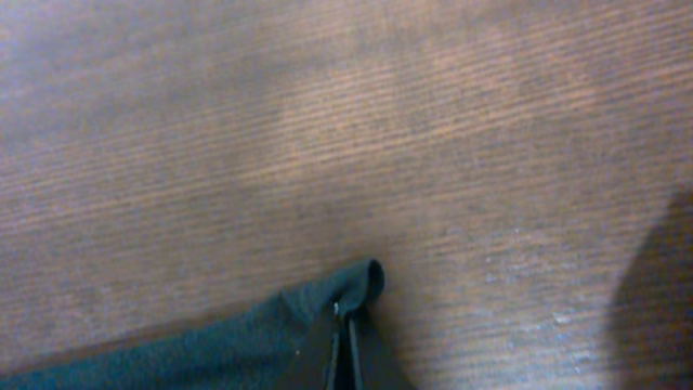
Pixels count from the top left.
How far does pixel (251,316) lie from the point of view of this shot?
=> About 10.4 centimetres
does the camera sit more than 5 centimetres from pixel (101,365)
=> Yes
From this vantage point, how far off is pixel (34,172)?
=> About 13.0 centimetres
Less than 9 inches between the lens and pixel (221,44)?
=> Yes
